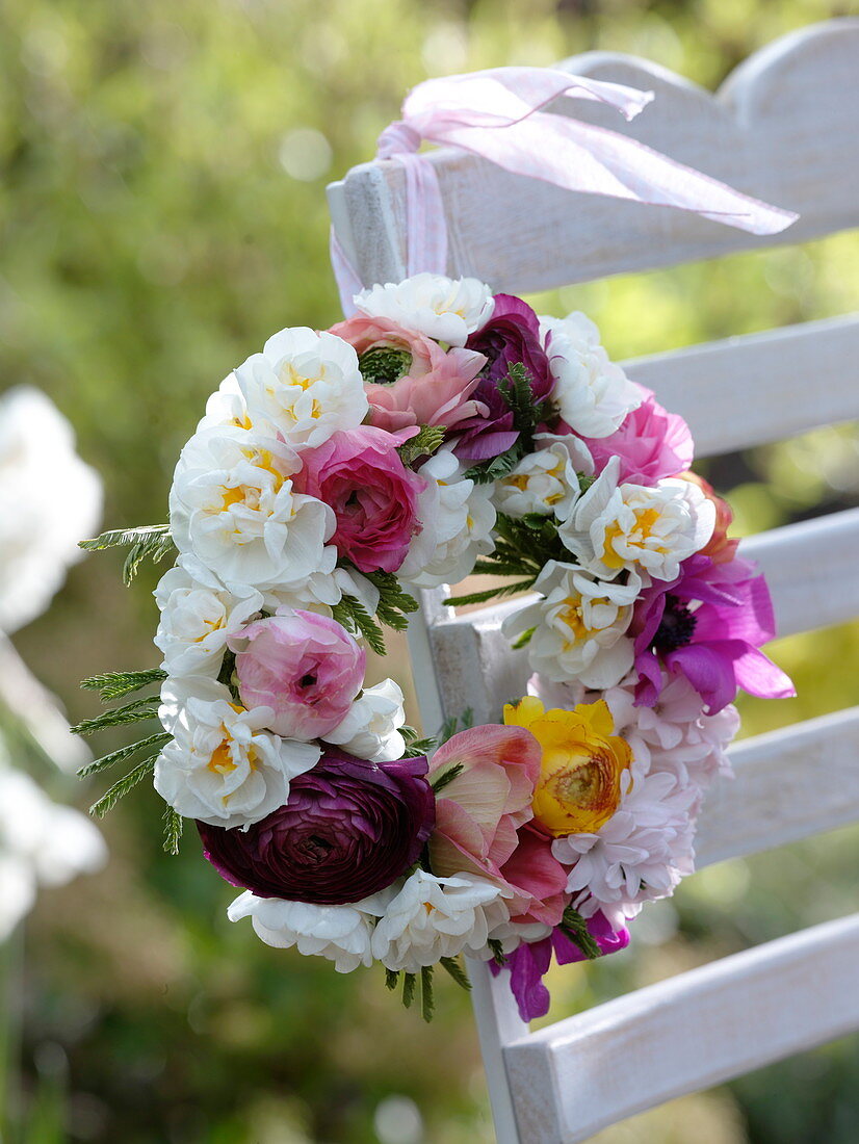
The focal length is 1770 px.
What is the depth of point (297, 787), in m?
0.489
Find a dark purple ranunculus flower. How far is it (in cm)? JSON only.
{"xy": [332, 832], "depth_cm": 48.4}
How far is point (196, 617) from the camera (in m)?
0.489
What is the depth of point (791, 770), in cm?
70.3
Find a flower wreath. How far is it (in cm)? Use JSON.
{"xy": [347, 560], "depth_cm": 51.8}
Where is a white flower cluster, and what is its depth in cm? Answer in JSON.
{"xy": [645, 798], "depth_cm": 54.8}
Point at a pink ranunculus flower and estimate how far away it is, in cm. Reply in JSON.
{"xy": [495, 822], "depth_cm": 51.1}
